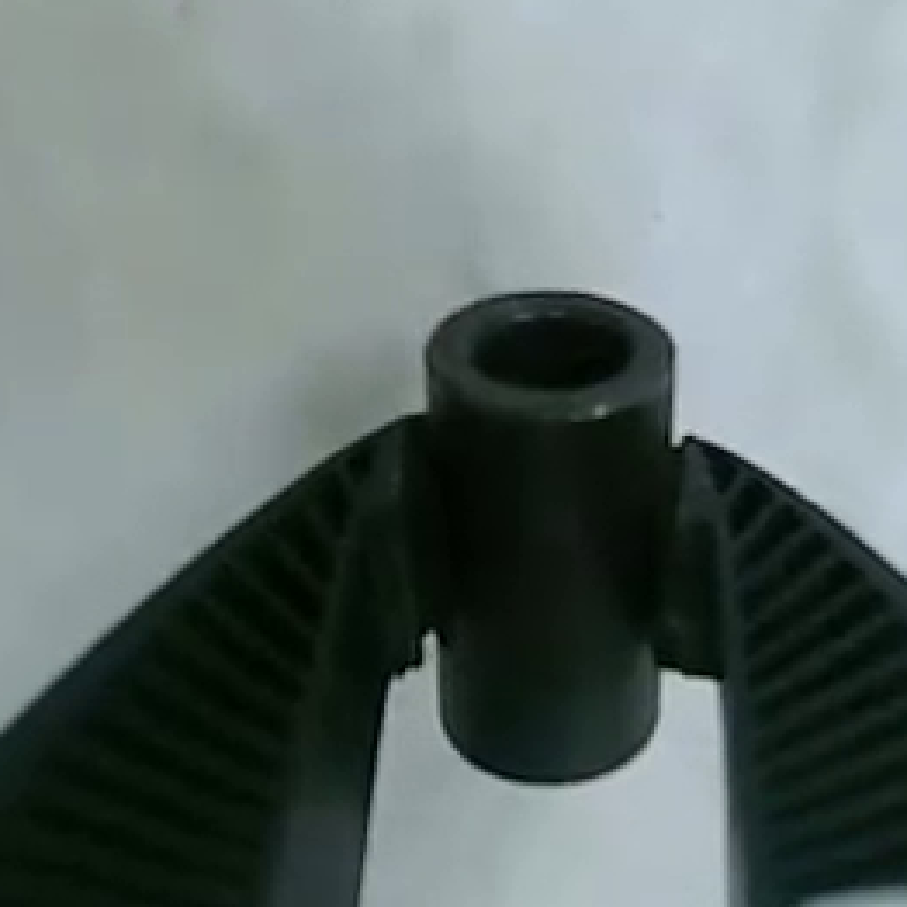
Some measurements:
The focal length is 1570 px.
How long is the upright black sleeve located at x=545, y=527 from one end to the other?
Estimated 3.9cm.

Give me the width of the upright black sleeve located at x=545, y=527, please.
Best guess: 1.7cm.

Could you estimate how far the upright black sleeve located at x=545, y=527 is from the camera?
Looks like 11.7cm.

